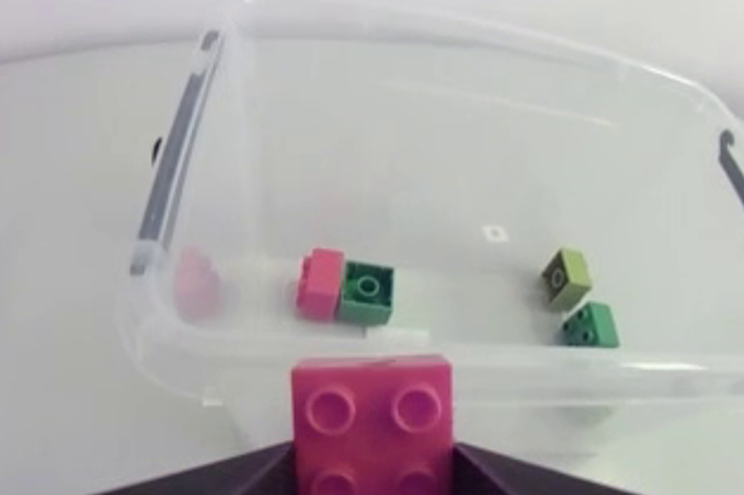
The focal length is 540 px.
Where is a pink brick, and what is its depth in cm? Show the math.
Location: (373, 403)
Opposite edges: (293, 440), (450, 435)
Apparent size = sqrt((450 - 293)**2 + (440 - 435)**2) = 157 px
True size ~ 3.1 cm
Distance from the camera = focal length * true size / apparent size = 540 * 3.1 / 157 = 10.7 cm
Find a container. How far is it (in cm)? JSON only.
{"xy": [439, 143], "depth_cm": 28.1}
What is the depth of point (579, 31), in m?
0.545
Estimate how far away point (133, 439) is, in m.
0.274
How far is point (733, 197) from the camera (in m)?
0.240
